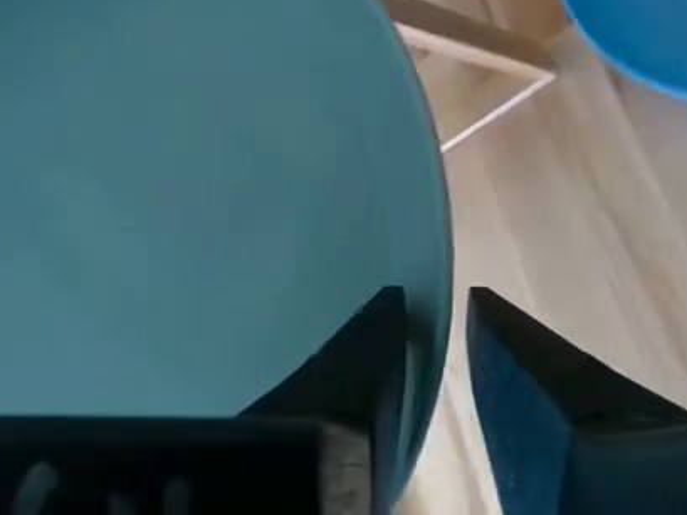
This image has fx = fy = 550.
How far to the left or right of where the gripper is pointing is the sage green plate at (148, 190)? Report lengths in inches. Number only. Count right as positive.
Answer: -2.7
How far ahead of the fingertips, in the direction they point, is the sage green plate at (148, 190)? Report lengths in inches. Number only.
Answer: 1.1
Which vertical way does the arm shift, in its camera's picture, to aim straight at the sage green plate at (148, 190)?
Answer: up
